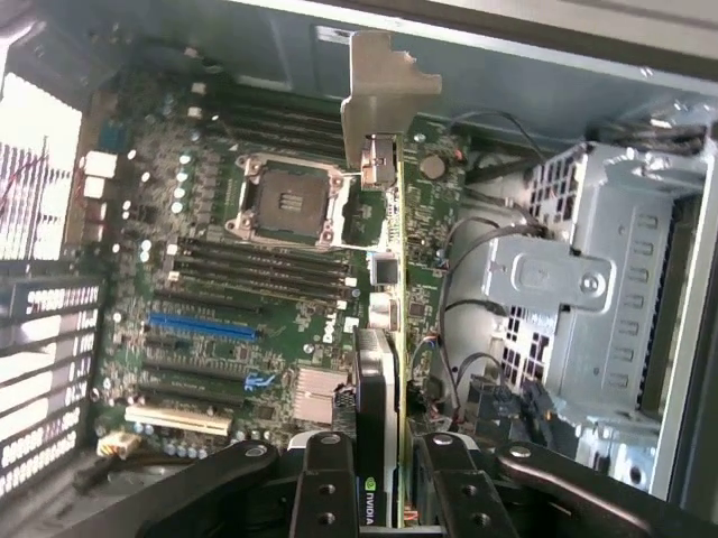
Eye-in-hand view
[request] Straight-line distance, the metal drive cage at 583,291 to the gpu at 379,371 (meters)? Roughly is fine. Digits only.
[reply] 0.23
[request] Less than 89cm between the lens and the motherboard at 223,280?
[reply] Yes.
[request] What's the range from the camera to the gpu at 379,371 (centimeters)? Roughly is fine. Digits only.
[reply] 13
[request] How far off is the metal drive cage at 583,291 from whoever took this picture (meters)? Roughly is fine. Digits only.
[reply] 0.31
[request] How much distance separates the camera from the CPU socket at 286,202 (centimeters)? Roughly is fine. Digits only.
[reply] 38
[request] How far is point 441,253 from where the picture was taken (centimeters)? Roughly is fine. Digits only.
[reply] 38
